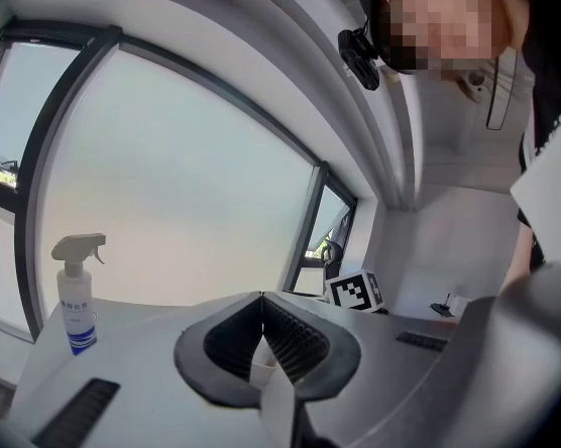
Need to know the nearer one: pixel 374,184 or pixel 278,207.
It looks like pixel 278,207 is nearer.
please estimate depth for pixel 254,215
Its depth is about 98.8 cm.
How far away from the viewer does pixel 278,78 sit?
Depth: 53.8 cm.
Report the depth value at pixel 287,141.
Roughly 102.8 cm from the viewpoint.
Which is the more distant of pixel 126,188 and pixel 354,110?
Pixel 354,110, by depth.
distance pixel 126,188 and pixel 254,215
73.2 cm or so.
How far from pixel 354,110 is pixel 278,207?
roughly 87.2 cm
